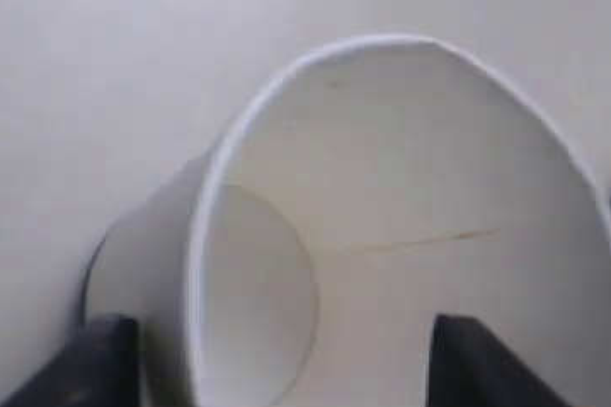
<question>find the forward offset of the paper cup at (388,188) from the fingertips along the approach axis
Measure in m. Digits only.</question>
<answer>0.046</answer>
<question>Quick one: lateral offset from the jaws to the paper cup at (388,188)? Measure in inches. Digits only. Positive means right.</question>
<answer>+0.8</answer>
